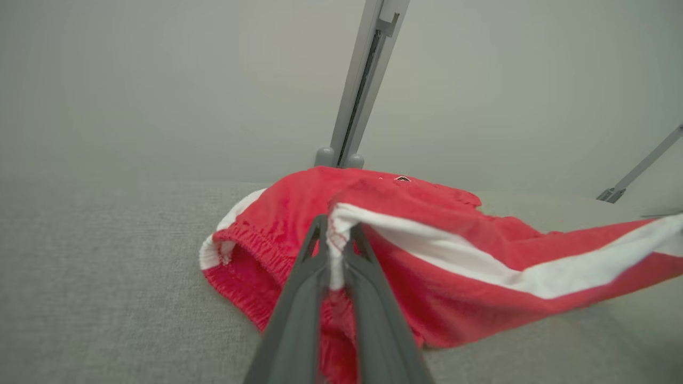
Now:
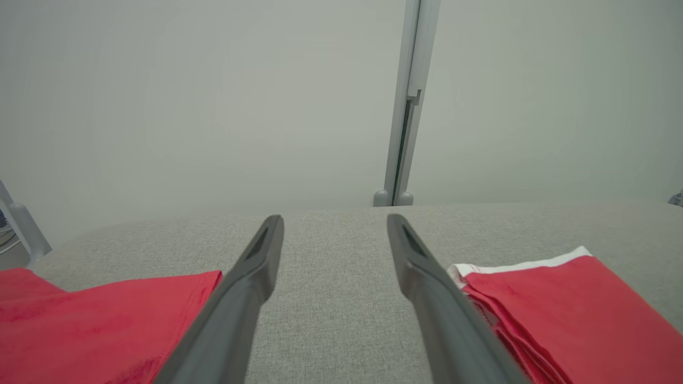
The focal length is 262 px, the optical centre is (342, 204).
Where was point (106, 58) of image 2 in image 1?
out of view
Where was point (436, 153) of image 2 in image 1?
[401, 110]
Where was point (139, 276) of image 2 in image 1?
out of view
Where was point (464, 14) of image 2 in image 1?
out of view
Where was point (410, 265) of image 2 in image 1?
on the gripper
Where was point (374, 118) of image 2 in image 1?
[328, 43]
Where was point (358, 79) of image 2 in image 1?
out of view
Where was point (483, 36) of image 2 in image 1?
out of view
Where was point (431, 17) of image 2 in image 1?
out of view
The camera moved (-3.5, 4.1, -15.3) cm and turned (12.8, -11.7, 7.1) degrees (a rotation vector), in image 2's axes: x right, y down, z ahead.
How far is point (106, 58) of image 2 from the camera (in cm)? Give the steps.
Same point in image 1: out of view, so can't triangulate
Depth by eye ≈ 50.3 cm
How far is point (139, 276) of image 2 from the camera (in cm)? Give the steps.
Same point in image 1: out of view, so can't triangulate
Depth by eye ≈ 26.1 cm
